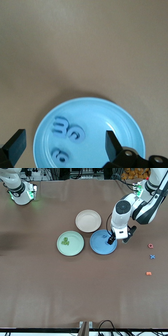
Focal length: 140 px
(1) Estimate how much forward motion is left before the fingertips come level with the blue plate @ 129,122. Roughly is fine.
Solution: 70 mm
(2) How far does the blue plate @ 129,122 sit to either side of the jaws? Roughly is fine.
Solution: 106 mm right
